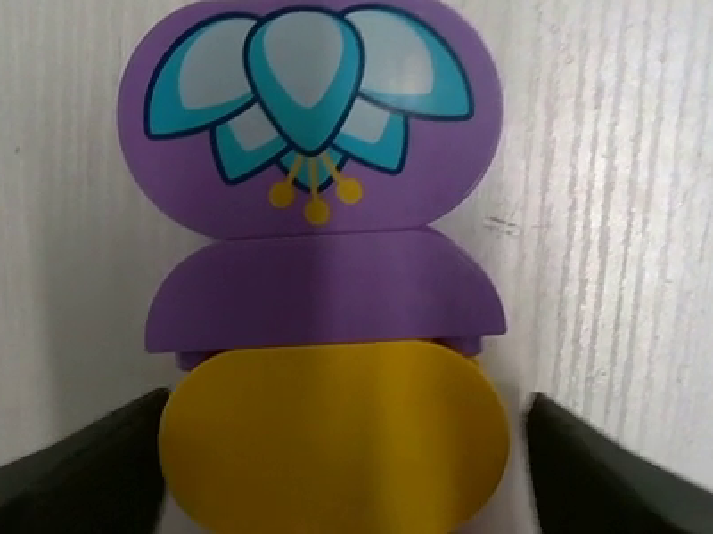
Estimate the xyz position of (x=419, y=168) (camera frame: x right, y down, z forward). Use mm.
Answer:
(11, -16, 117)

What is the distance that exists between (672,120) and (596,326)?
0.149ft

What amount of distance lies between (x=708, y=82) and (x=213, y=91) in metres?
0.10

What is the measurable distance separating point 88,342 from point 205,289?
1.96 inches

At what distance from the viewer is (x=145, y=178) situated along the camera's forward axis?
11.8 cm

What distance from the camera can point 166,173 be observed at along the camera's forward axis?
0.387 ft

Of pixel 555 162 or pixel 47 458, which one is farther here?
pixel 555 162

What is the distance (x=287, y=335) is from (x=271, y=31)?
0.162ft

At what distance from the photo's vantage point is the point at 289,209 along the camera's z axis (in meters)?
0.12

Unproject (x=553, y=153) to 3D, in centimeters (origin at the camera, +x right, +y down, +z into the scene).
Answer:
(4.1, -2.3, 14.7)

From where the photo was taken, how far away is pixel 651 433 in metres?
0.15

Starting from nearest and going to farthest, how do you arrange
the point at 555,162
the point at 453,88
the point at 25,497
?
the point at 25,497
the point at 453,88
the point at 555,162

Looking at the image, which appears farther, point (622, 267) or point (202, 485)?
point (622, 267)

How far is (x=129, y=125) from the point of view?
11.8 centimetres

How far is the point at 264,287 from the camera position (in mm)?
119

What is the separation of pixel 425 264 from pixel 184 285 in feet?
0.14

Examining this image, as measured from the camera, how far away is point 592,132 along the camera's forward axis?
146mm

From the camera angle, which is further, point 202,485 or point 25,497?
point 202,485

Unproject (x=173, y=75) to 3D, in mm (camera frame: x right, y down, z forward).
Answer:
(-29, -31, 116)

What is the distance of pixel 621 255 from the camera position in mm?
148

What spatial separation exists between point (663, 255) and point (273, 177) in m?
0.09

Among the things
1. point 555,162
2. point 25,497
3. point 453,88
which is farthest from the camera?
point 555,162

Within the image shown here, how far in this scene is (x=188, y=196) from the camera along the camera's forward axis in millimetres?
118
